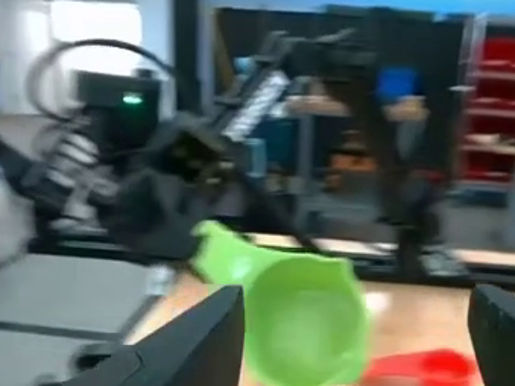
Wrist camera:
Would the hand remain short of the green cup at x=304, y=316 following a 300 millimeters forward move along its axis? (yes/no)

no

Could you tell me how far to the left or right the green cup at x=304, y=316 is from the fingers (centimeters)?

1.3 centimeters to the left

